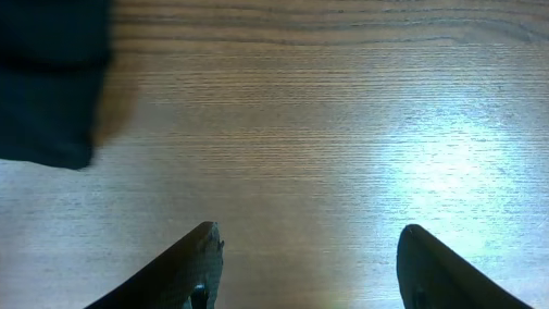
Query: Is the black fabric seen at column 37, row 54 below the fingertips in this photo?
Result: no
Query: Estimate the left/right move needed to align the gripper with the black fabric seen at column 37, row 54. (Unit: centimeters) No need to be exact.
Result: 18 to the left
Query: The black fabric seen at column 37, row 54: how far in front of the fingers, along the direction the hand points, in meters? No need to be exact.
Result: 0.15
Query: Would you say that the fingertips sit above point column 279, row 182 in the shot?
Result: no
